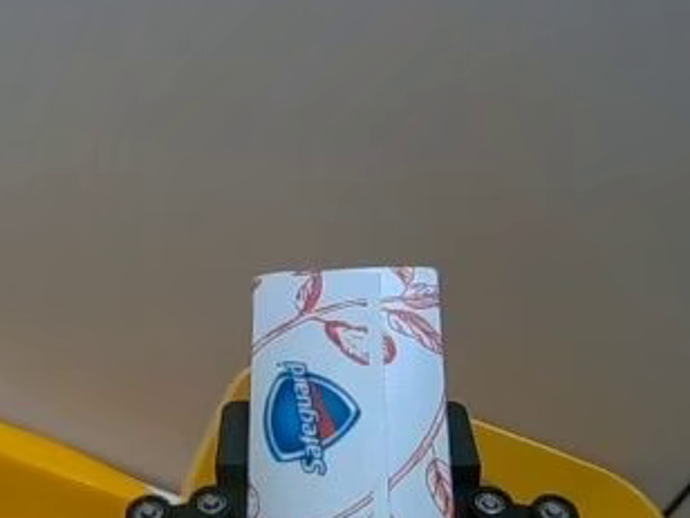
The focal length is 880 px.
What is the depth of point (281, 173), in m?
0.342
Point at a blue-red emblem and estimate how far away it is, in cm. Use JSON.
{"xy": [301, 418], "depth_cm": 15.0}
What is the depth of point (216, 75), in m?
0.324
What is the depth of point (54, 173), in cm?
36.4
